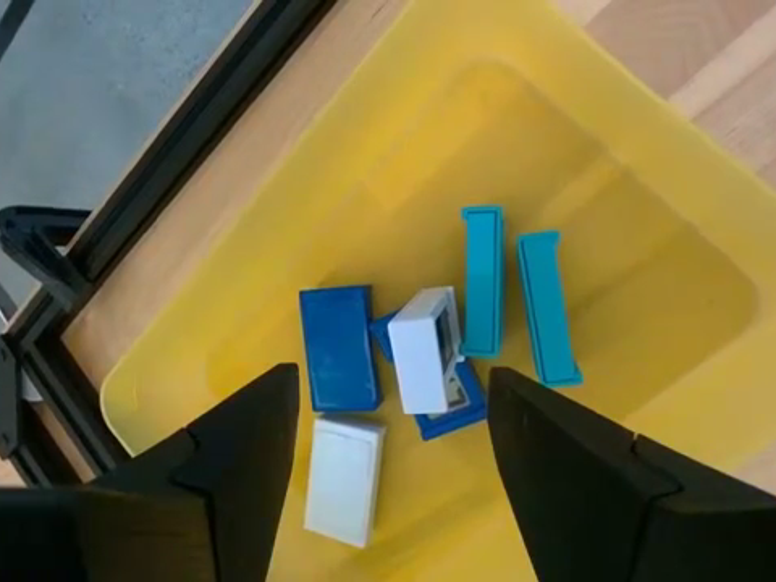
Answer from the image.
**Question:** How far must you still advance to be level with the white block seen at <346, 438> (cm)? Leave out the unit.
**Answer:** 12.5

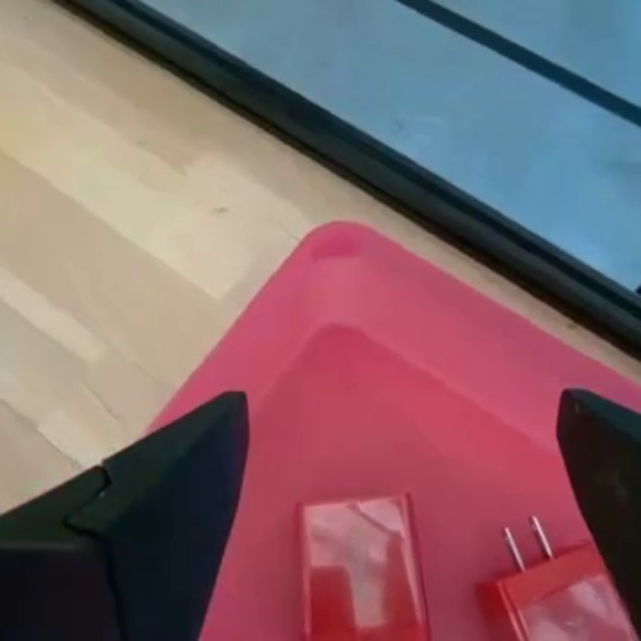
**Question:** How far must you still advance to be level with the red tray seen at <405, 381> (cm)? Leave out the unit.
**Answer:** 14.8

